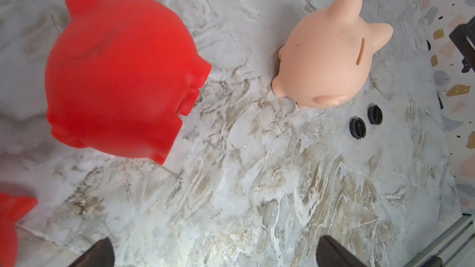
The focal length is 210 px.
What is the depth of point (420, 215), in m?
0.431
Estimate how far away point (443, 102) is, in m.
0.539
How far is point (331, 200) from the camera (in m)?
0.323
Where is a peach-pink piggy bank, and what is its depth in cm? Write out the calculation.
Position in the image: (331, 45)
Endpoints: (294, 28), (367, 77)
Size in pixels = √((367 − 294)² + (77 − 28)²) = 88 px
True size ≈ 9.9 cm
Distance from the camera = focal length × true size ÷ size in pixels = 210 × 9.9 ÷ 88 = 23.6 cm
